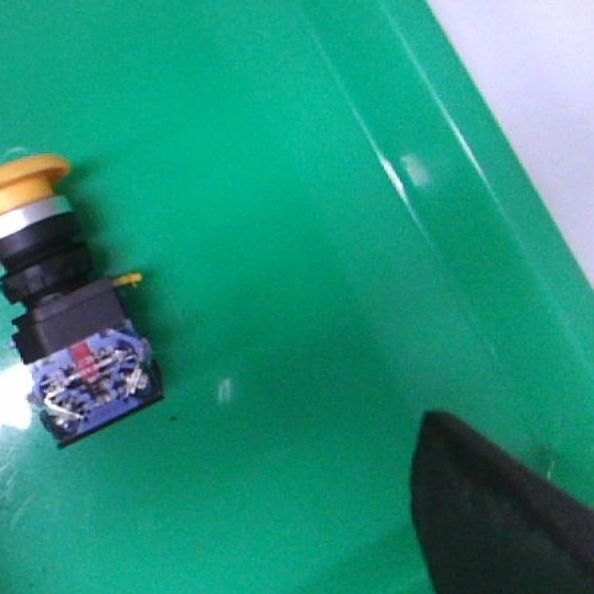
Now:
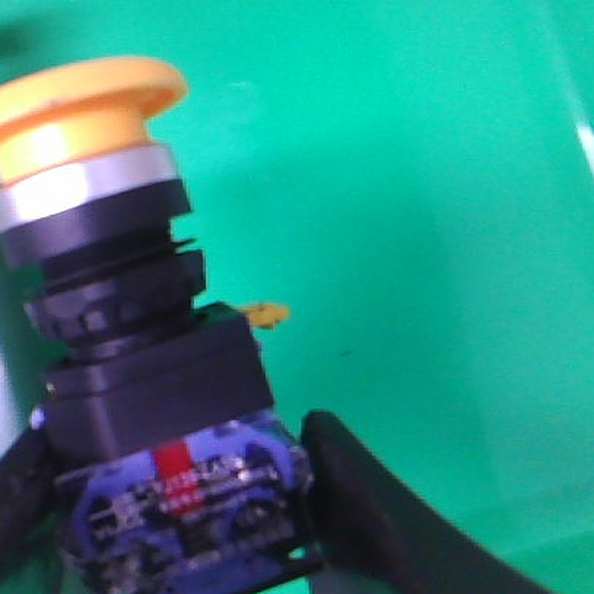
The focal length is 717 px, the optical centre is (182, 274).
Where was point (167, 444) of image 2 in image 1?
moved
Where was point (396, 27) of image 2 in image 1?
[157, 66]
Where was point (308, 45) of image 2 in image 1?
[72, 99]
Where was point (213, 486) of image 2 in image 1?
moved
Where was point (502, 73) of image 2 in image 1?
[272, 94]
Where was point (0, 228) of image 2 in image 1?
moved
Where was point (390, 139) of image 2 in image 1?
[175, 179]
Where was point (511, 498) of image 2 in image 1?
[373, 526]
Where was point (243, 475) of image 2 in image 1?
moved
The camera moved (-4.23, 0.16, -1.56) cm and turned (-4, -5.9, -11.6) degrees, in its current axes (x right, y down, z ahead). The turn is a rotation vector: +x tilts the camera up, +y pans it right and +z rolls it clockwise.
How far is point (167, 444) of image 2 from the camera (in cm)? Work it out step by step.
Same point in image 1: it moved, so can't triangulate
Estimated depth ~ 9.1 cm
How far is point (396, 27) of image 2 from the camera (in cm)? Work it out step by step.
Same point in image 1: (157, 66)
Lens distortion: small
Corrected for the turn = (157, 66) rotated by (4, 5.9, 11.6) degrees = (279, 16)
Shift in x = 279 - 396 = -117 px
Pixels from centre = 279 - 182 = 97 px
Depth = (focal length * move right - pixels from centre * move ahead) / shift = (717 * (-4.23) - 97 * (-1.56)) / (-117) = (-3032.91 - (-151.32)) / (-117) = -2881.59 / (-117) = 24.6 cm
